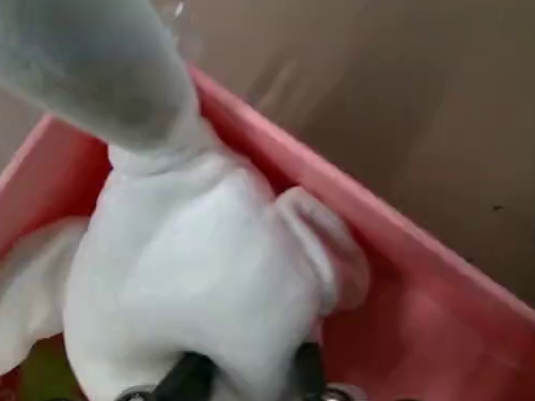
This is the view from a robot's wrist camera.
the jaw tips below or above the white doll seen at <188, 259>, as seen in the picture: below
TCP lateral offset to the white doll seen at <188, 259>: left 21 mm
